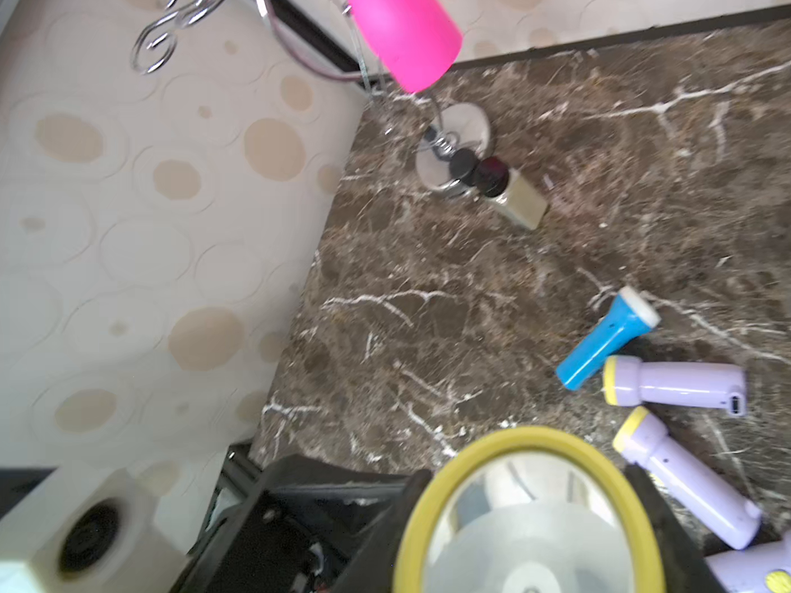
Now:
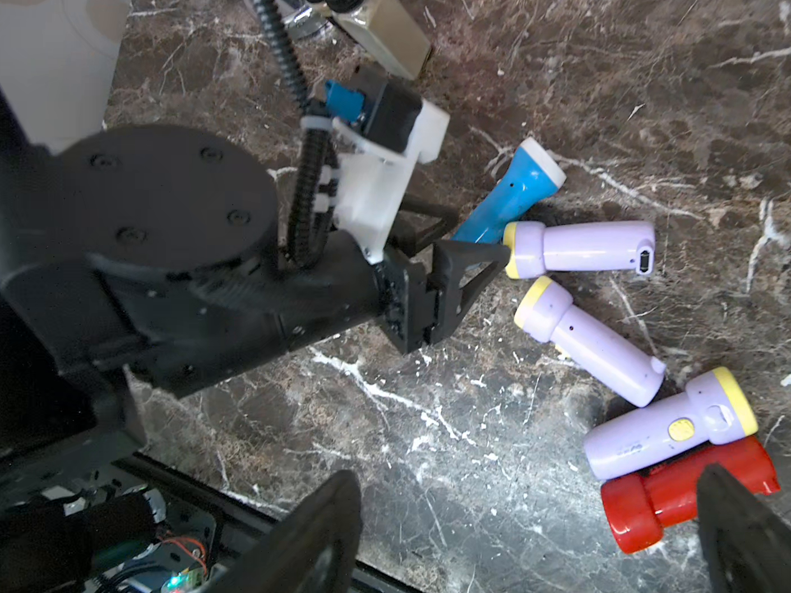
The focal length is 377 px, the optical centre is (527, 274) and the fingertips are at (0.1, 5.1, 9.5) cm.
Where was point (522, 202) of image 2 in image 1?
[621, 338]
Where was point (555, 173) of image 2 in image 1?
[650, 317]
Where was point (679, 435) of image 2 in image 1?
[777, 588]
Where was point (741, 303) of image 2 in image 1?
out of view
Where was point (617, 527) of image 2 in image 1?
out of view
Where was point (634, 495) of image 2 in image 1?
out of view
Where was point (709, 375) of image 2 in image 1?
out of view
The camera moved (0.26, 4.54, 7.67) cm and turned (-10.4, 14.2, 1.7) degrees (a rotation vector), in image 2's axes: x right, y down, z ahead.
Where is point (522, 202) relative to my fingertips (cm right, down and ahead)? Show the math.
Match in image 1: (621, 338)
Lens distortion: small, but non-square pixels can throw off triangulation
Estimated depth ≈ 31.7 cm
Right of the camera ≈ -0.4 cm
Down from the camera ≈ -5.7 cm
Offset = (right, down, depth) − fingertips = (-0.4, -5.7, 31.7) − (0.1, 5.1, 9.5) = (-0.5, -10.8, 22.2) cm
Is that point where the fingertips would close? no
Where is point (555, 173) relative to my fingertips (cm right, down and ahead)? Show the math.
Match in image 1: (650, 317)
Lens distortion: small, but non-square pixels can throw off triangulation
Estimated depth ≈ 30.5 cm
Right of the camera ≈ 2.3 cm
Down from the camera ≈ -7.6 cm
Offset = (right, down, depth) − fingertips = (2.3, -7.6, 30.5) − (0.1, 5.1, 9.5) = (2.2, -12.7, 21.0) cm
Is that point where the fingertips would close? no
